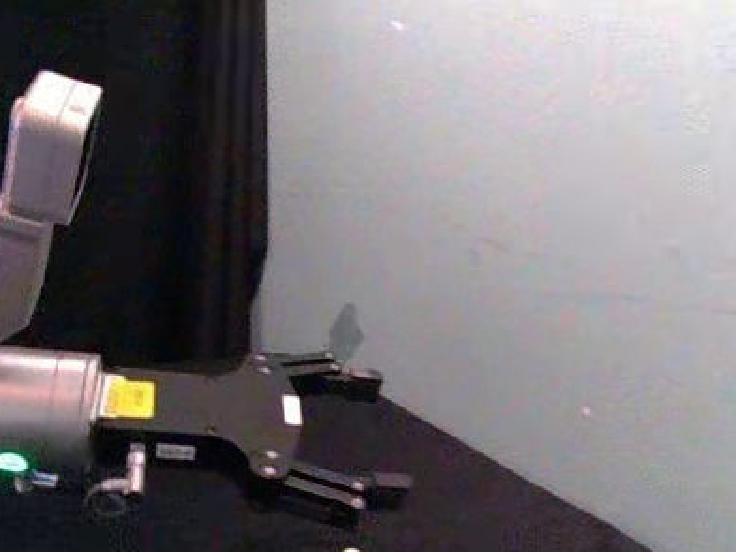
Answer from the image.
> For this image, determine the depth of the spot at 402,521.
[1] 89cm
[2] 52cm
2
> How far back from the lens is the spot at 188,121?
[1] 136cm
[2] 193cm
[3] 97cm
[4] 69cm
3
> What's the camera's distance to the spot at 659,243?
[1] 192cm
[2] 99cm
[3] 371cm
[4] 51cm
4
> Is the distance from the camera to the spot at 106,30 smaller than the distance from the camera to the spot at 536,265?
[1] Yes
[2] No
2
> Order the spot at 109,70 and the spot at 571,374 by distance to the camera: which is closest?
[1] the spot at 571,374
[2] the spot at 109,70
1
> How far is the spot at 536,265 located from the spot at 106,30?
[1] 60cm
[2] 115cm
1
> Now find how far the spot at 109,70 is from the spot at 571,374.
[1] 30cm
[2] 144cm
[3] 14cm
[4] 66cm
4
